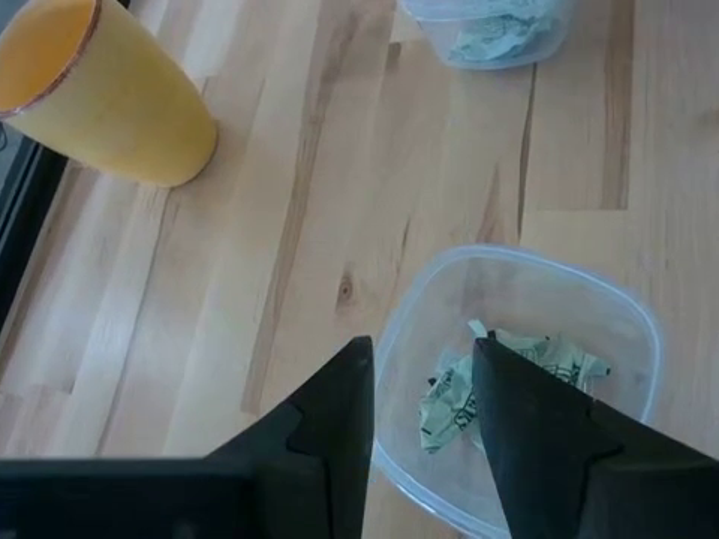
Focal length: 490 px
Can you tell how far the spot at (700, 286) is from the camera? Measure in millimeters. Roughly is fine. Tell me briefly. 179 mm, roughly.
Is the spot at (325, 388) or is the spot at (168, 169) the farther one from the camera? Answer in a sentence. The spot at (168, 169) sits farther back.
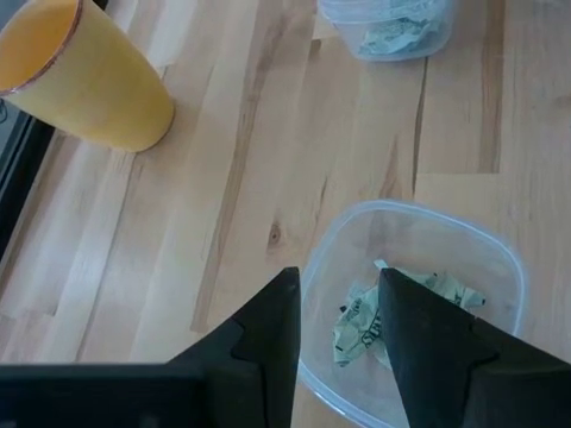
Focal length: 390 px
Can you tell how far the spot at (138, 77) is from the camera? Measure in millimeters. Roughly is fine. Tell me briefly. 282 mm, roughly.
Is the spot at (171, 301) or is the spot at (22, 244) the farther one from the camera? Answer in a sentence. The spot at (22, 244) sits farther back.
